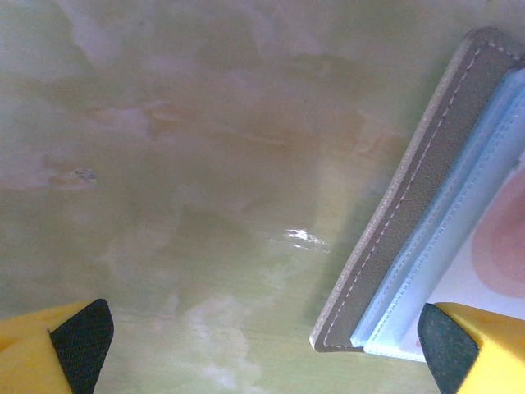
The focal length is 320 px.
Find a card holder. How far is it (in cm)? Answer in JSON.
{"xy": [487, 53], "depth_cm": 8.0}
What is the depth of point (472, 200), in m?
0.089
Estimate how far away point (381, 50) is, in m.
0.079
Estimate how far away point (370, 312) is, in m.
0.104
